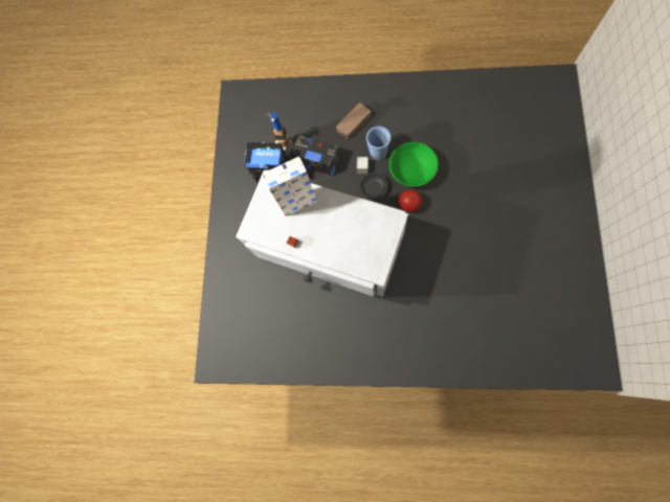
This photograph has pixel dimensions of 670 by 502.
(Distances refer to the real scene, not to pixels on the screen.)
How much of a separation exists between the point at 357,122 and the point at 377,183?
19.7 cm

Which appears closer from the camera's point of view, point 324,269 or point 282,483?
point 324,269

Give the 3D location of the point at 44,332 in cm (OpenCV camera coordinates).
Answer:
(-135.0, 37.7, 207.6)

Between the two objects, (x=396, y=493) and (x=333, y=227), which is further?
(x=396, y=493)

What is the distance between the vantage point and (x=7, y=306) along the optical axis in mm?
2125

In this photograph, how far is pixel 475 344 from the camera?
118.1cm

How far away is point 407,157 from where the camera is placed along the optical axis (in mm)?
1324

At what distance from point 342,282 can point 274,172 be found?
361 millimetres

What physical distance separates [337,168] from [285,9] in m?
1.526

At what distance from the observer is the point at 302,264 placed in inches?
44.57

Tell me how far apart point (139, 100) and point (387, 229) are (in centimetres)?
184.8

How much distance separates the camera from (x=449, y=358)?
117.9cm

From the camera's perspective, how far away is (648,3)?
39.39 inches

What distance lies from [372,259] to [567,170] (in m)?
0.652

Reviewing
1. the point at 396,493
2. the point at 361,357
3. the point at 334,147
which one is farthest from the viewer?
the point at 396,493

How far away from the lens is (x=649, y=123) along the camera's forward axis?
39.41 inches

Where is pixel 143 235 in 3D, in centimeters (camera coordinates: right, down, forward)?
(-92.1, -7.3, 215.3)

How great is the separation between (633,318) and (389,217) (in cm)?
63.1

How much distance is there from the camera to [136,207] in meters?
2.195

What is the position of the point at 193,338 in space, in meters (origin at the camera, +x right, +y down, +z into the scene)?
(-0.636, 0.392, 2.004)

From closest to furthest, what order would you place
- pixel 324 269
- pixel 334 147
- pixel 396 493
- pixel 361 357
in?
pixel 324 269
pixel 361 357
pixel 334 147
pixel 396 493

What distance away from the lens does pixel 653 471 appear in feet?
5.606

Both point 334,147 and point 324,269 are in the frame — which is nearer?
point 324,269
